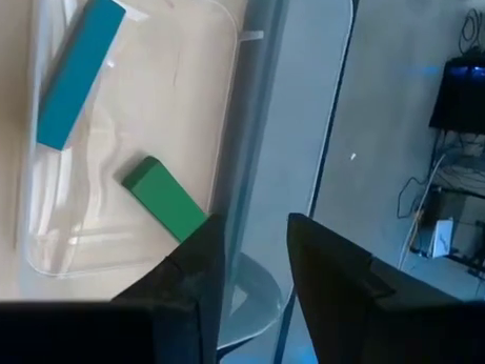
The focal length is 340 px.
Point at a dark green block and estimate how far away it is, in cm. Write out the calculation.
Pixel: (150, 183)
Endpoints: (151, 213), (179, 185)
Size in pixels = sqrt((179 - 151)^2 + (213 - 185)^2) = 40 px
Physical size ≈ 2.4 cm
Depth = focal length * physical size / size in pixels = 340 * 2.4 / 40 = 20.4 cm
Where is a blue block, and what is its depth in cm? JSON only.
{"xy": [85, 52], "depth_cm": 15.3}
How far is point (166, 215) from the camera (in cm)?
21.0
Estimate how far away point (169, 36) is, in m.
0.204
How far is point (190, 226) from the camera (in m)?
0.222
